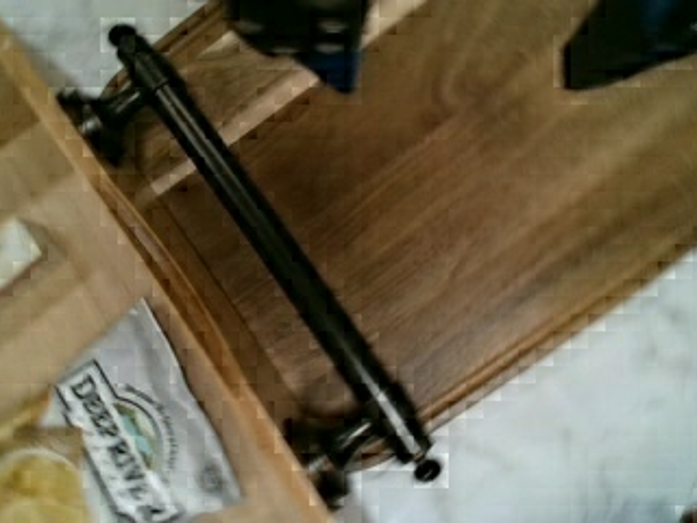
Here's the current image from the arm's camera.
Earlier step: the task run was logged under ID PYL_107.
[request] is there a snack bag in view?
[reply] Yes, there's a snack bag at the lower left.
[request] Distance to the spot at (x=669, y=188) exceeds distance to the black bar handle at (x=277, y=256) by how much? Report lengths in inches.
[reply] About 2.3 inches
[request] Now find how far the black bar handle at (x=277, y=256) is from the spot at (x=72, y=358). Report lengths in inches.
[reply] About 6.2 inches
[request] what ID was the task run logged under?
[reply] The task run was logged under PYL_107.
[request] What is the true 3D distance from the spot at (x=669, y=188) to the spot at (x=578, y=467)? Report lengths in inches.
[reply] About 7.0 inches
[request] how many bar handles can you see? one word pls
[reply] One
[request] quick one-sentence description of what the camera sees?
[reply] A tilted, blurry view of a wooden surface with a dark bar handle, a Deep River bag at the lower left, white marbled surface around it, and dark gripper parts at the top.
